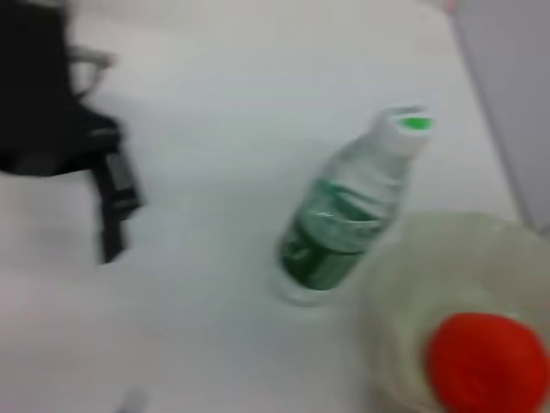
[INFO] depth excess of point (516, 243) over point (518, 381) (inches): 3.7
[INFO] depth excess of point (394, 370) over point (87, 363) (inches): 2.3
[INFO] depth excess of point (241, 367) over point (63, 144) (inches): 4.4
[INFO] lens-to-point (143, 257) distance (inches): 15.2
[INFO] d(point (87, 363), point (241, 367)) (inches): 3.9
[INFO] point (394, 370) to point (63, 144) dist (inches): 11.0
